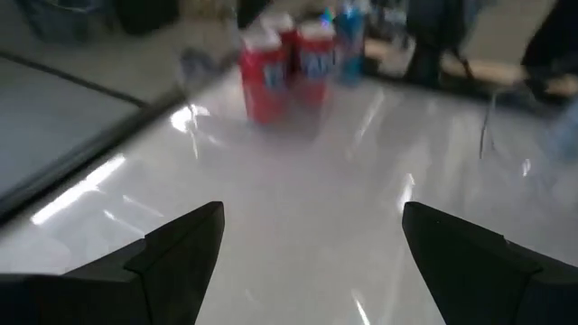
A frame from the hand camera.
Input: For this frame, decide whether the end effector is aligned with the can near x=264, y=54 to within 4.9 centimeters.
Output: No
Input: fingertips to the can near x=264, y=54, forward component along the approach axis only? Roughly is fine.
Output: 33 centimeters
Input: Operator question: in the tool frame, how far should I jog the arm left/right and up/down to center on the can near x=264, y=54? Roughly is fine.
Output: 5 centimeters left and 6 centimeters up
